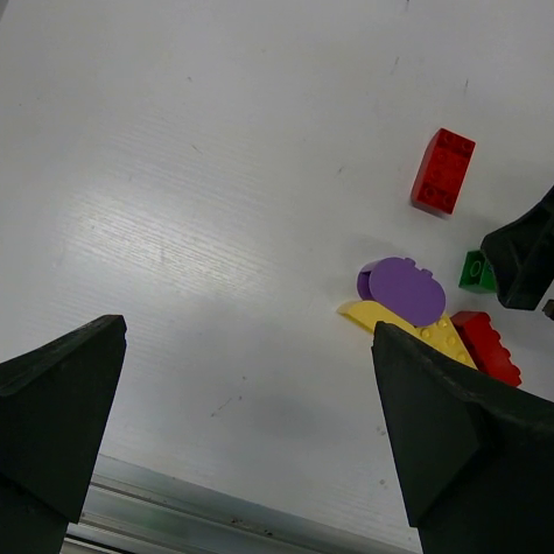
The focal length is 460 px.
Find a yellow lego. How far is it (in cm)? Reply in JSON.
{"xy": [442, 337], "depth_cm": 35.3}
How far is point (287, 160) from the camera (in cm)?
36.8
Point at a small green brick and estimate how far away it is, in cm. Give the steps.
Position in the image: (478, 279)
Edges: (478, 251), (478, 292)
Size in the image = 292 - 251 = 41 px
Real size ≈ 3.4 cm
Depth = focal length * real size / size in the image = 460 * 3.4 / 41 = 38.1 cm
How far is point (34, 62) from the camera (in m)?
0.351
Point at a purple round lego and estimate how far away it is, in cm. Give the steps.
Position in the image: (406, 288)
Edges: (363, 267), (444, 308)
Size in the image = sqrt((444 - 363)^2 + (308 - 267)^2) = 91 px
Real size ≈ 6.7 cm
Depth = focal length * real size / size in the image = 460 * 6.7 / 91 = 33.9 cm
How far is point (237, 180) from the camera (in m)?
0.363
